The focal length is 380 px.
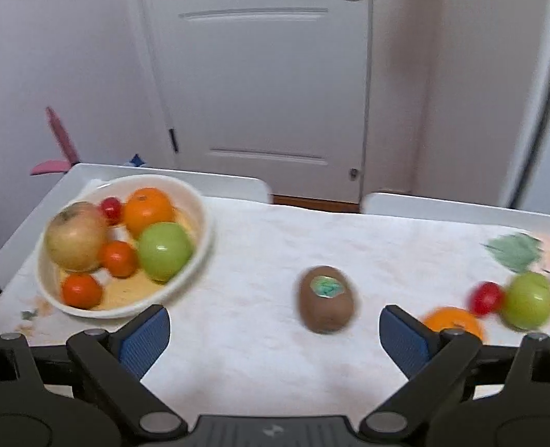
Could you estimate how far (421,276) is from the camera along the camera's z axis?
355 mm

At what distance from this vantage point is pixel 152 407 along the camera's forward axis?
0.061m

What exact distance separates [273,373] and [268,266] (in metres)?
0.113

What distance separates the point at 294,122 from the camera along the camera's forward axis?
134.4 centimetres

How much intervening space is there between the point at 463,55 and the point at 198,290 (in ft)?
2.145

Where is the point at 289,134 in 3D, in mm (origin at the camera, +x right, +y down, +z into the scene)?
(52, -327, 1386)

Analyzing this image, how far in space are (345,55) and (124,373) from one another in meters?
1.215

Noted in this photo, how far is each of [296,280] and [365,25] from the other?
972 mm

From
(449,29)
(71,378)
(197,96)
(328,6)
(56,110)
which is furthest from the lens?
(197,96)

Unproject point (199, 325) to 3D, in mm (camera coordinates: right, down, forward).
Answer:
(-67, 91, 332)

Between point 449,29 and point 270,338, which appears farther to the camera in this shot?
point 449,29

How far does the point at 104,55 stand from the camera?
1.084 meters

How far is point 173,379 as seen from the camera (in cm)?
29.3

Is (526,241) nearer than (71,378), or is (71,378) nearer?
(71,378)

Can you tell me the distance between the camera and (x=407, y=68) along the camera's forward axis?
1095 millimetres

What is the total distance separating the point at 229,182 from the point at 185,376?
221 mm

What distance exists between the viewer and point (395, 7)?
96.8 cm

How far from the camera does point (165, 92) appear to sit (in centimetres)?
137.0

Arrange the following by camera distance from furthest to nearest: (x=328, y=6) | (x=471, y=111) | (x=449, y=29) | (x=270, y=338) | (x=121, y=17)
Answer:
(x=121, y=17) > (x=328, y=6) > (x=449, y=29) > (x=471, y=111) > (x=270, y=338)

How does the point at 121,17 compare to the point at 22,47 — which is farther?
the point at 121,17

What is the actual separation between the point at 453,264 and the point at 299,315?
0.166 m

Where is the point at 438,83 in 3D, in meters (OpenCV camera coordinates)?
(0.437, -0.373, 0.918)

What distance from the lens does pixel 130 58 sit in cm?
122.2
